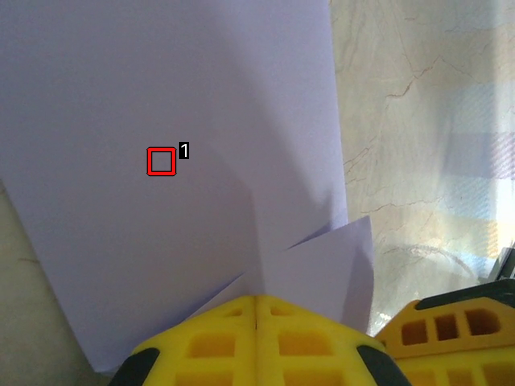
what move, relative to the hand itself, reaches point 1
2.2 cm to the left / 4.8 cm up / 0.0 cm back
